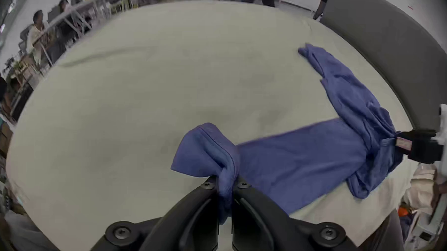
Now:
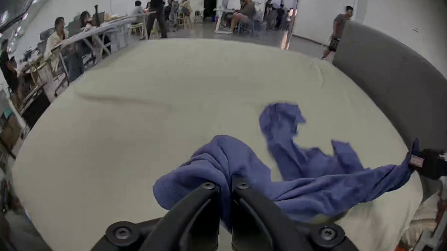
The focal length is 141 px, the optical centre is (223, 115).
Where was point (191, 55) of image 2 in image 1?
[175, 13]
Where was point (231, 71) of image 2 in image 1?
[216, 21]
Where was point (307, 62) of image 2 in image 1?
[295, 18]
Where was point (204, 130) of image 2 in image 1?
[189, 63]
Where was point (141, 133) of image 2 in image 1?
[124, 76]
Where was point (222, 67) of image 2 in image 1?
[207, 18]
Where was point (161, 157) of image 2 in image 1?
[144, 91]
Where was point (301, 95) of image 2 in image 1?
[290, 39]
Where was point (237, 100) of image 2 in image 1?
[224, 40]
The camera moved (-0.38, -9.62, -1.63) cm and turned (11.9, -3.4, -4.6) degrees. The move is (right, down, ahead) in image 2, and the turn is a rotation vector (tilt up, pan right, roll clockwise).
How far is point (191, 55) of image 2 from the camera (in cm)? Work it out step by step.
Same point in image 1: (175, 13)
Lens distortion: too large to triangulate
Estimated depth ≈ 74.3 cm
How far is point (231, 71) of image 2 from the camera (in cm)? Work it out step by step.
Same point in image 1: (216, 21)
Lens distortion: too large to triangulate
Estimated depth ≈ 60.7 cm
